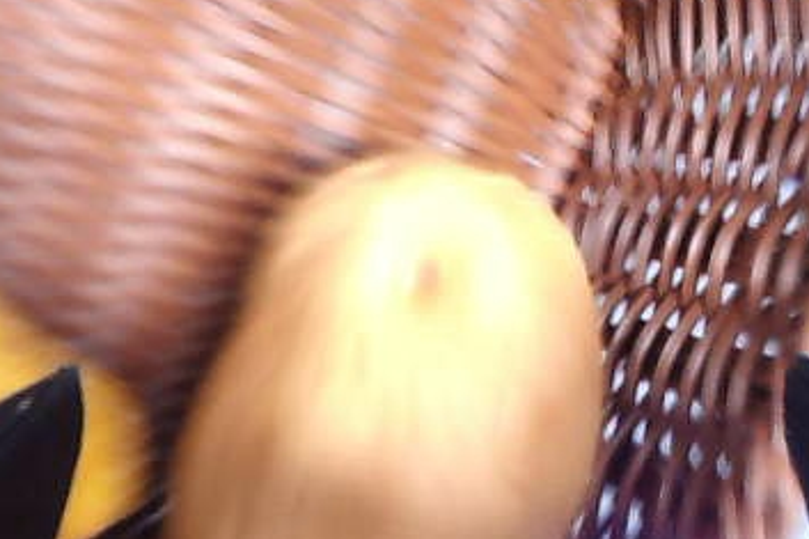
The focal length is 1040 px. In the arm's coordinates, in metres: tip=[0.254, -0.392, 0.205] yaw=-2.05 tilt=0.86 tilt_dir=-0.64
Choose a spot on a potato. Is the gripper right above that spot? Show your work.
Potato: pixel (386, 427)
Going straight down, the gripper lands at: (383, 488)
Gap right in the picture ≈ 0.000 m
Gap up in the picture ≈ 0.010 m
Picture right, in the arm's axes = (cos(yaw), sin(yaw)) = (cos(-2.05), sin(-2.05)) = (-0.461, -0.887)
Picture up, in the arm's axes = (-sin(yaw), cos(yaw)) = (0.887, -0.461)
Move = gap right × picture right + gap up × picture up = 0.000 × (-0.461, -0.887) + 0.010 × (0.887, -0.461) = (0.009, -0.005) m
Goal = tip + move = (0.254, -0.392) + (0.009, -0.005) = (0.263, -0.397) m
Distance to move = √(0.009² + (-0.005)²) = 0.010 m
Lined up (within 0.02 m)? 0.010 < 0.02, so yes
